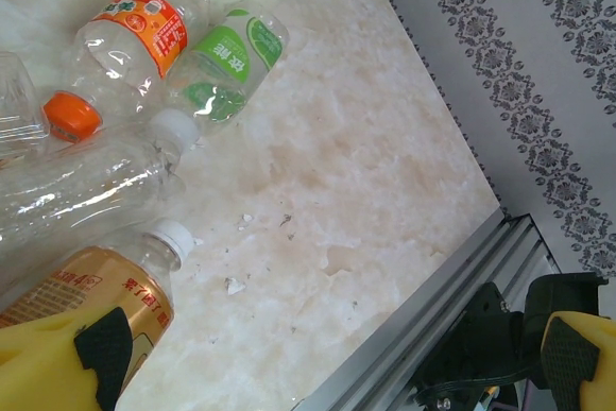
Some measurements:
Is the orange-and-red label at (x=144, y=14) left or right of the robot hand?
left
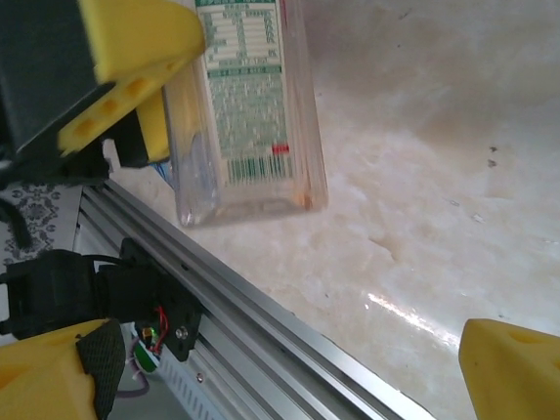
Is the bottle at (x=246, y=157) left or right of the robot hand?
left
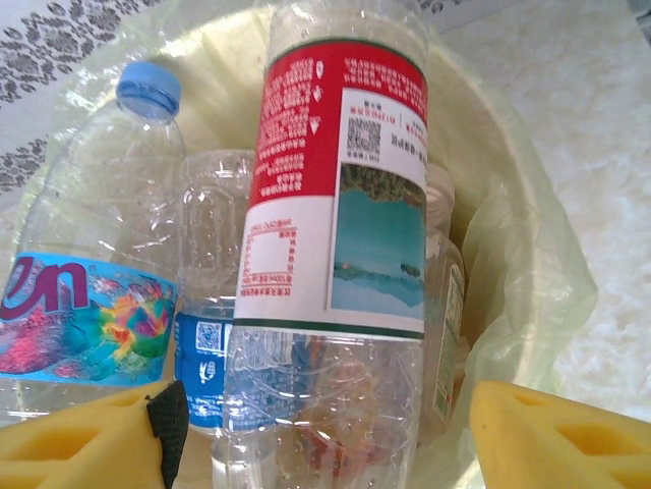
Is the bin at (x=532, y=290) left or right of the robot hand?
right
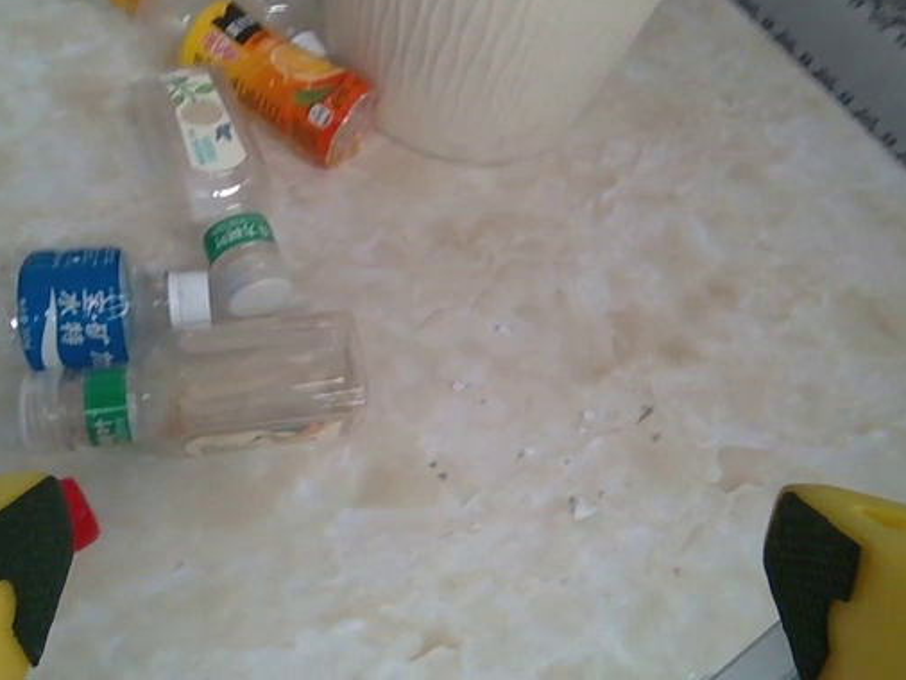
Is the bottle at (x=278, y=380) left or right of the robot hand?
left
